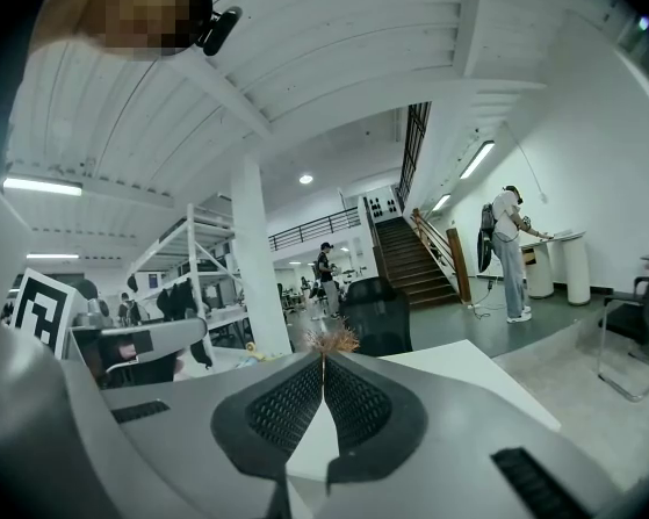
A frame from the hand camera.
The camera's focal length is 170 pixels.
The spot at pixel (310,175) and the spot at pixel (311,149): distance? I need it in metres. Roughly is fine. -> 1.2
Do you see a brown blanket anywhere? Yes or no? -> No
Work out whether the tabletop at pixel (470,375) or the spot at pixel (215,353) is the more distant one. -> spot at pixel (215,353)
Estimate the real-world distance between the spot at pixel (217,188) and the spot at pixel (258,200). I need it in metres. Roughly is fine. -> 0.7
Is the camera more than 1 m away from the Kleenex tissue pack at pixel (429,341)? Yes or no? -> Can't see any Kleenex tissue pack
